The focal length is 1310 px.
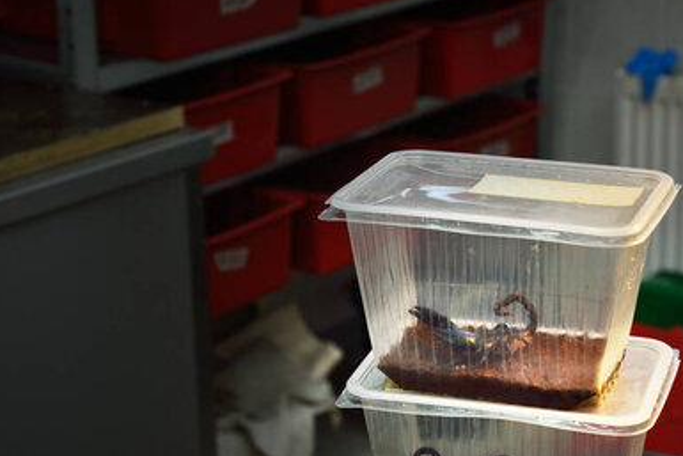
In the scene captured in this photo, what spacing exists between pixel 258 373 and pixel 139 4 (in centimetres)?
85

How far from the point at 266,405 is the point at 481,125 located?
967 millimetres

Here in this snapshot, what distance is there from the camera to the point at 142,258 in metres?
2.04

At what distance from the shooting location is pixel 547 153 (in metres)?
3.53

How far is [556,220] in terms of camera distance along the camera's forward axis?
0.96 m

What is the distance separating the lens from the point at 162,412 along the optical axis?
2.13 metres

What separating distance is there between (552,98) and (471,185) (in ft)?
8.07

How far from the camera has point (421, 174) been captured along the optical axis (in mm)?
1074

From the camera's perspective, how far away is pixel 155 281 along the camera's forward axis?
6.78 ft

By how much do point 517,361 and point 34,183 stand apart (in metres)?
1.05

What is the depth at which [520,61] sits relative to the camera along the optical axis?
3160 millimetres

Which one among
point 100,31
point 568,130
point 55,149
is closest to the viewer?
point 55,149

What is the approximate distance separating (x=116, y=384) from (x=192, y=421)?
199mm

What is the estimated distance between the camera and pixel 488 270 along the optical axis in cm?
98

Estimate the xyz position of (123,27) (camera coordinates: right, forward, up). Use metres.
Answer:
(-0.38, 2.31, 0.35)

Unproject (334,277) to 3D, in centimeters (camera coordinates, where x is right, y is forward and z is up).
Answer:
(-2, 333, -13)

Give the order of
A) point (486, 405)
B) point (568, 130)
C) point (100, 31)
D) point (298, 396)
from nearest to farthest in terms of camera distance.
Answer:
point (486, 405), point (100, 31), point (298, 396), point (568, 130)

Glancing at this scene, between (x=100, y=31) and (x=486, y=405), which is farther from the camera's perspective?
(x=100, y=31)

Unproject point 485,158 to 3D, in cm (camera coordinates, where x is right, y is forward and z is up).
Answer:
(12, 109, 6)

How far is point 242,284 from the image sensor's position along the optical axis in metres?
2.56

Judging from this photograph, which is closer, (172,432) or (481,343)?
(481,343)

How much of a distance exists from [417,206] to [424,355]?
0.11 meters
